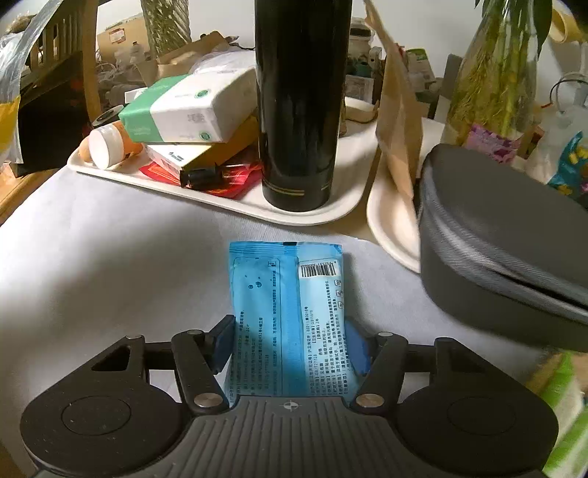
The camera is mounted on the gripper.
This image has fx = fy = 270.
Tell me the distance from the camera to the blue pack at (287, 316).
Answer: 134 mm
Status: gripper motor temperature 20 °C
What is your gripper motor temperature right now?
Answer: 20 °C
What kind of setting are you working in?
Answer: a cluttered table with a pale covering
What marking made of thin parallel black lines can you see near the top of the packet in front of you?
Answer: a barcode
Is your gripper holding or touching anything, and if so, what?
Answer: it looks to be around a blue packet
